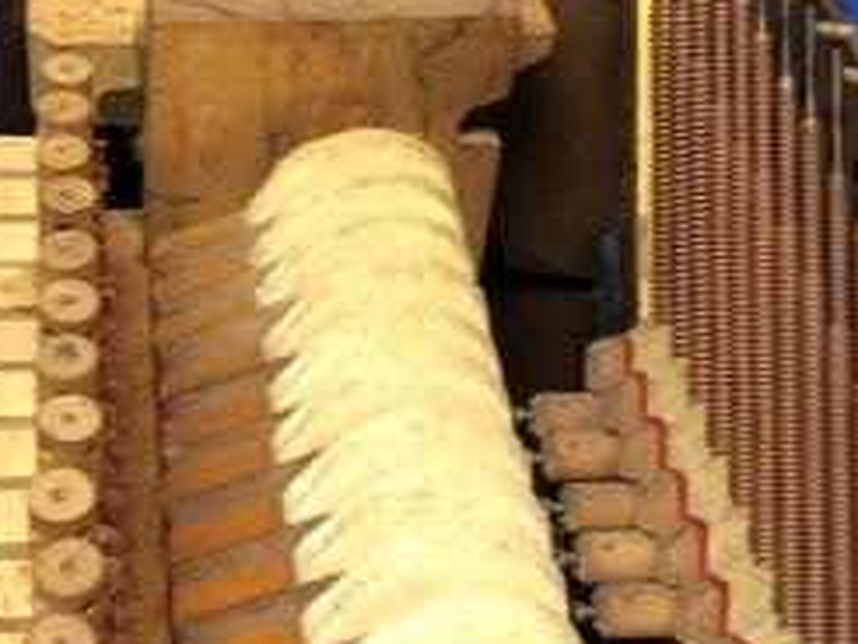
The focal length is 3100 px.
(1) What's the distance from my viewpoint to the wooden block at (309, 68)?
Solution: 739 mm
